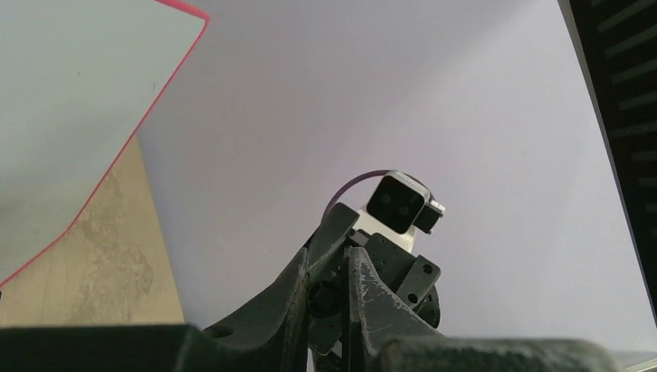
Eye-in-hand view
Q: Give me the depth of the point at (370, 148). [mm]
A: The depth is 804 mm.
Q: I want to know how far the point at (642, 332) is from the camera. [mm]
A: Close to 768 mm.
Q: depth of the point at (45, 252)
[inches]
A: 18.2 in from the camera.
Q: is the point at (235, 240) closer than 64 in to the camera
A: Yes.
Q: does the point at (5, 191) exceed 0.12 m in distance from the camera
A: Yes.
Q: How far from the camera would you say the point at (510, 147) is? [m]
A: That's 0.795 m.
